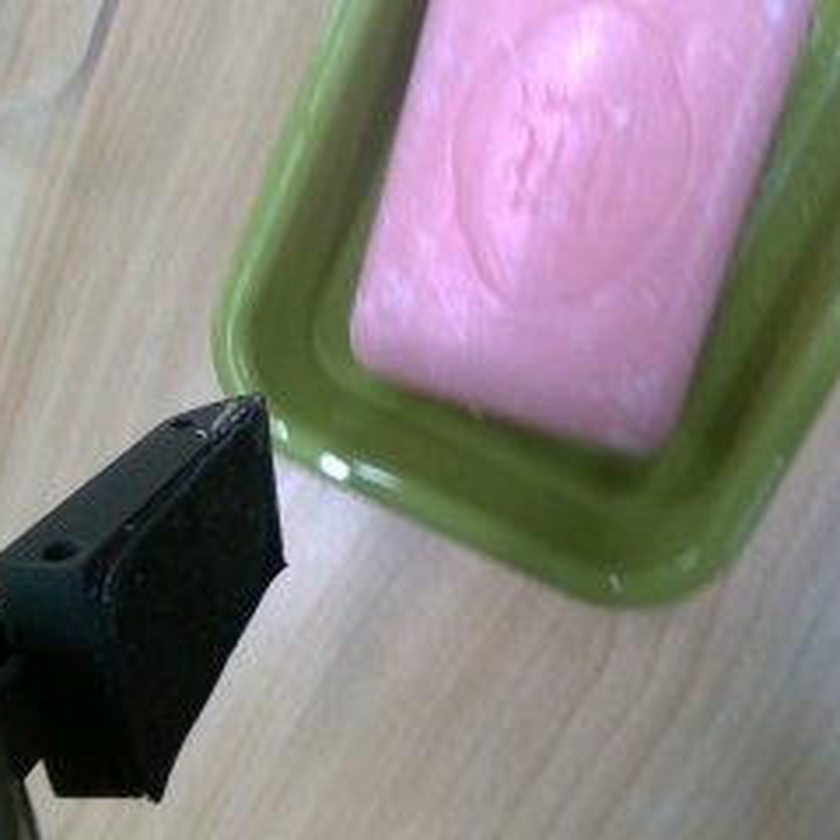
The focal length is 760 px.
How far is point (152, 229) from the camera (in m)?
0.153
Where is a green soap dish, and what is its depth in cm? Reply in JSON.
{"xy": [617, 526], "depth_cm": 12.1}
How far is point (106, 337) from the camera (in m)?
0.159
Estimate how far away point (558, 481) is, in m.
0.126
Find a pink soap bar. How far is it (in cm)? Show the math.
Location: (586, 124)
Edges: (398, 143), (737, 231)
Size in pixels = sqrt((737 - 398)^2 + (231 - 143)^2) = 350 px
True size: about 4.7 cm
Distance = focal length * true size / size in pixels = 760 * 4.7 / 350 = 10.2 cm
